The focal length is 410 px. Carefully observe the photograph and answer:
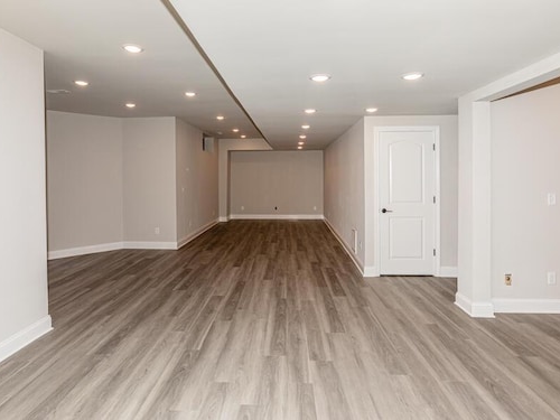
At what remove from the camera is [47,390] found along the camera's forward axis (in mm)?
2559

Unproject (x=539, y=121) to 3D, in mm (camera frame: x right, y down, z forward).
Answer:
(2584, -883, 4121)

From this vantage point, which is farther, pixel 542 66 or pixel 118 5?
pixel 542 66

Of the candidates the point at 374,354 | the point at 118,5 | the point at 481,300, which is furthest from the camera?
the point at 481,300

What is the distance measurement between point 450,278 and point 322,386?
3.75 metres

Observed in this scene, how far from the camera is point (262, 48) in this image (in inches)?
110

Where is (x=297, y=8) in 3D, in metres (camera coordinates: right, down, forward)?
(0.09, -1.08, 2.18)

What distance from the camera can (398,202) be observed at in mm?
5848

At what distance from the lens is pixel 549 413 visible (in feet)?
7.70

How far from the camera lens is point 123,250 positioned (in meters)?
7.61

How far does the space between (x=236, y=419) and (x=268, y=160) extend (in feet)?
38.6

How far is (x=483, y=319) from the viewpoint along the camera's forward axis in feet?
13.2

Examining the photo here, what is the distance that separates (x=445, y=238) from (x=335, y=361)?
11.4 ft

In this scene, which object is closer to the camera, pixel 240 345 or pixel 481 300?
pixel 240 345

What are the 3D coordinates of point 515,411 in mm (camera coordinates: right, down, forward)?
(1348, 1153, 2361)

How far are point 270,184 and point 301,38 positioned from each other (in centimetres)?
1105

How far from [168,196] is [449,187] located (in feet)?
16.0

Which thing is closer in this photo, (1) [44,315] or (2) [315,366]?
(2) [315,366]

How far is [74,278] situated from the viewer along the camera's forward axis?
553cm

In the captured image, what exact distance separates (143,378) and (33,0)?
252cm

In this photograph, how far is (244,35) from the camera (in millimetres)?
2527

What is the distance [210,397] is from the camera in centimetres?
249

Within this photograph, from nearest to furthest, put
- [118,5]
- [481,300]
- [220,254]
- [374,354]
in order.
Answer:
[118,5], [374,354], [481,300], [220,254]
